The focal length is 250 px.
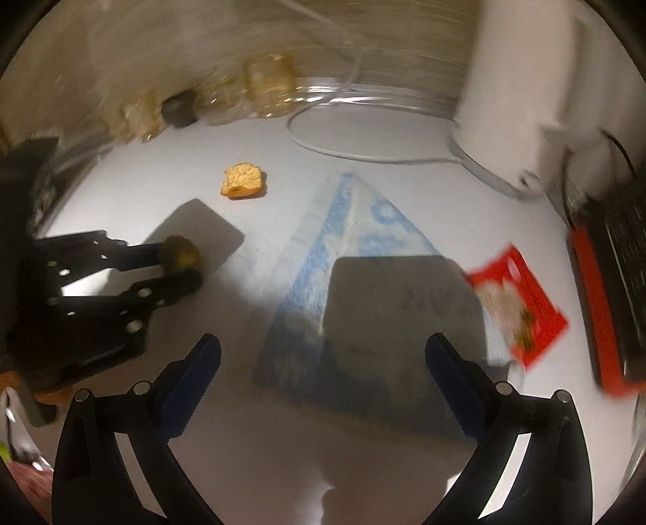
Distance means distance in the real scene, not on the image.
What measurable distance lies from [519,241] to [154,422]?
0.275 metres

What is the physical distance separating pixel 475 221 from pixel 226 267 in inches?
8.32

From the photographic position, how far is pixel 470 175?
0.226m

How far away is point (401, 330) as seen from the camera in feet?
0.456

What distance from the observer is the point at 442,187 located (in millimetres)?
213

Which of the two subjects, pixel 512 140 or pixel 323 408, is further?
pixel 512 140

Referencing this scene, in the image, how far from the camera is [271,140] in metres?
0.267

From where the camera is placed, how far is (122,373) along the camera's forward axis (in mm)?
130

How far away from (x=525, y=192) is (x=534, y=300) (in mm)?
126

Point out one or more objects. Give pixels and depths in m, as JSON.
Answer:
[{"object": "red wrapper", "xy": [521, 311], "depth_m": 0.137}, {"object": "orange peel", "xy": [242, 182], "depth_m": 0.206}]

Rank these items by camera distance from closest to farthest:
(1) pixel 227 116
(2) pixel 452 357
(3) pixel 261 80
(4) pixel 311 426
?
(2) pixel 452 357 < (4) pixel 311 426 < (3) pixel 261 80 < (1) pixel 227 116

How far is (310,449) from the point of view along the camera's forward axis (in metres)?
0.110

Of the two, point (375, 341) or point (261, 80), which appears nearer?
point (375, 341)

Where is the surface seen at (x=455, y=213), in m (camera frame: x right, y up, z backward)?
(0.119, 0.047, -0.195)

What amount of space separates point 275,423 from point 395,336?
3.41 inches

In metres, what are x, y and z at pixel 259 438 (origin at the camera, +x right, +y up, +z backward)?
(-0.036, -0.098, -0.113)

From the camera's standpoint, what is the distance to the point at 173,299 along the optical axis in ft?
0.450

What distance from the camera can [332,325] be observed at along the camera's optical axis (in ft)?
0.485
